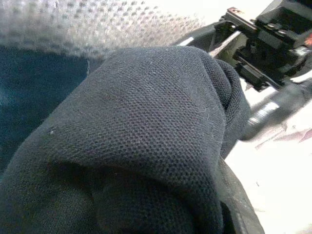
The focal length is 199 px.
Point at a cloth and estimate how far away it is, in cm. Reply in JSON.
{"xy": [146, 136], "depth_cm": 5.5}
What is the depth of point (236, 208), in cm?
6.0
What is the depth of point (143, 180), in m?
0.06
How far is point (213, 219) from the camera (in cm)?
5.6
